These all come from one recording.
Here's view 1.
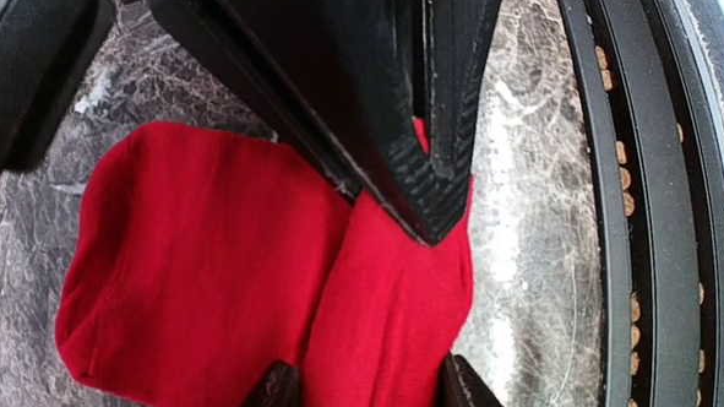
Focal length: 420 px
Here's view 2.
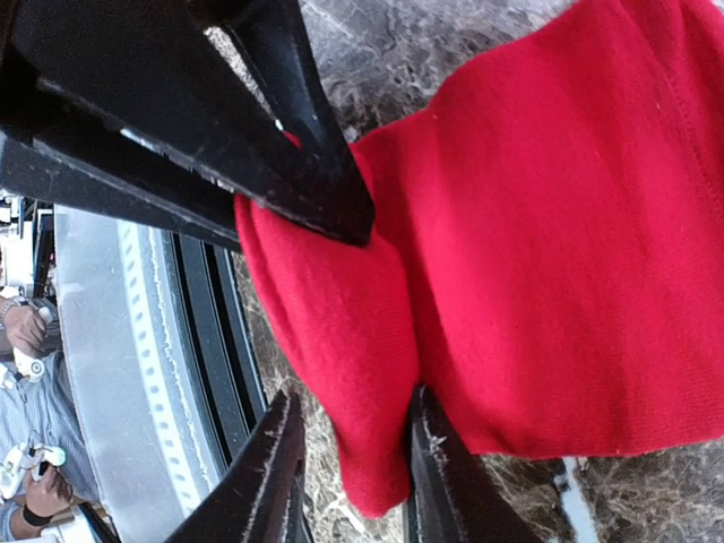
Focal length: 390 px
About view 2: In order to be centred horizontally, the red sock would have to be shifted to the left.
